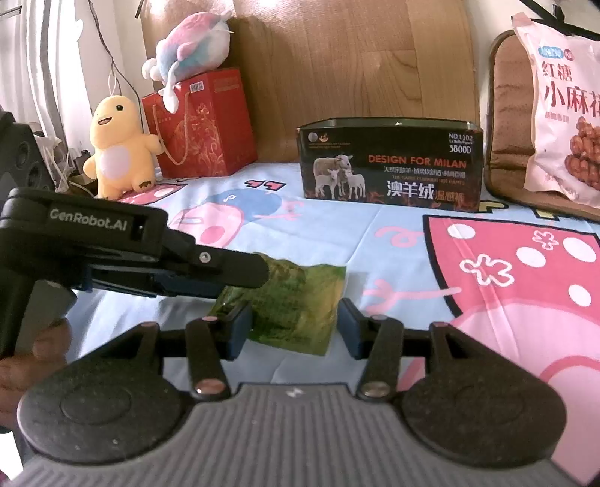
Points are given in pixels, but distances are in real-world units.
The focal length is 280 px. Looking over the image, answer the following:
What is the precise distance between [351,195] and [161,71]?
406 mm

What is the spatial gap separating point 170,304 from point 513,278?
253mm

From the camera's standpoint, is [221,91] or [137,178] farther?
[137,178]

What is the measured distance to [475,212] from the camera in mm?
238

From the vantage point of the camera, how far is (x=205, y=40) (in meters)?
0.37

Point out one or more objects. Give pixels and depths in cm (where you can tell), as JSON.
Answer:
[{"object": "pastel plush", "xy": [191, 41], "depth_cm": 35.7}, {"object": "yellow plush toy", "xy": [120, 146], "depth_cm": 45.3}, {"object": "pink snack bag", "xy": [563, 109]}, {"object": "brown cushion", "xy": [506, 142], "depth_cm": 30.4}, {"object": "wooden headboard", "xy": [356, 67], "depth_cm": 37.4}, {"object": "red gift bag", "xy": [203, 124], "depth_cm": 45.0}]

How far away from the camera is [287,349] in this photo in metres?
0.14

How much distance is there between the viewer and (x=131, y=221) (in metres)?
0.09

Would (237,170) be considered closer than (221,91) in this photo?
No

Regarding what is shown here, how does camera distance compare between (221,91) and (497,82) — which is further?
(221,91)

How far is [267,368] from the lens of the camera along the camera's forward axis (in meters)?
0.14

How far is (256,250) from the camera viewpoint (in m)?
0.24

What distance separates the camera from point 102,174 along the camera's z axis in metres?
0.47

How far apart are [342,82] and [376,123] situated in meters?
0.12

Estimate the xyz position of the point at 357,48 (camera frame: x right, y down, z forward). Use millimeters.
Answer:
(101, -298, 351)

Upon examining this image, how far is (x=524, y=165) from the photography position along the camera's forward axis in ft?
0.98

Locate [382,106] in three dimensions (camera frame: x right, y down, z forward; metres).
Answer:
(0.145, -0.213, 0.396)

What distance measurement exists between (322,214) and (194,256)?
181 millimetres
